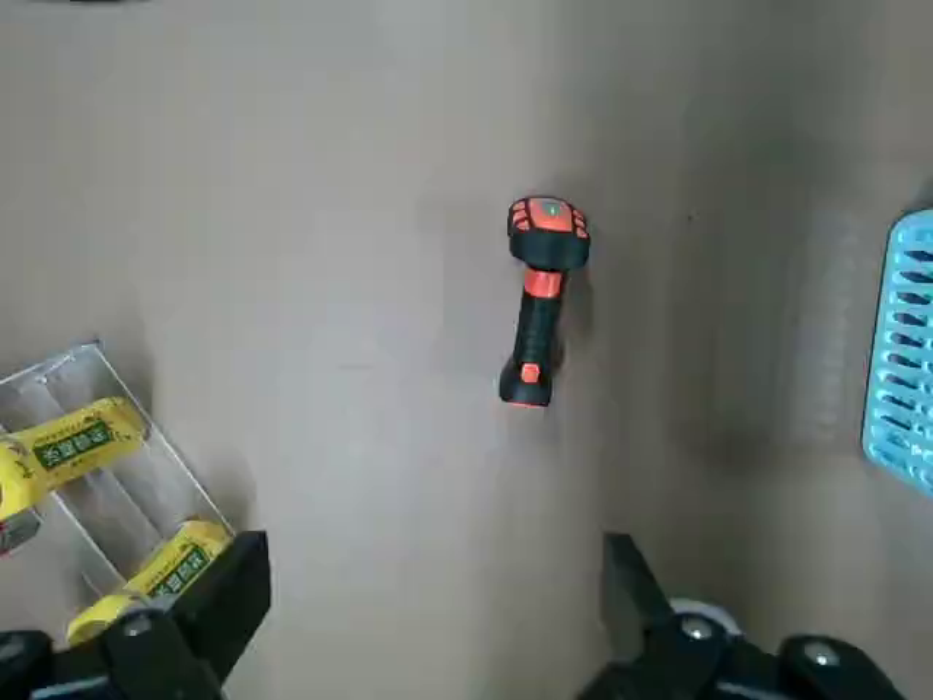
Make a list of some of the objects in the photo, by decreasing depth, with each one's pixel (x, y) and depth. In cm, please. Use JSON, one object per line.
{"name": "clear plastic tray", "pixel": [94, 533], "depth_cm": 61.5}
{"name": "yellow tube", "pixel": [196, 544], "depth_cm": 56.2}
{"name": "blue plastic basket", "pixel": [898, 416], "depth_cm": 53.6}
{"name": "red black barcode scanner", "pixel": [551, 236], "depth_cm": 47.7}
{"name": "yellow tube", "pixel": [37, 461], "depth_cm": 45.9}

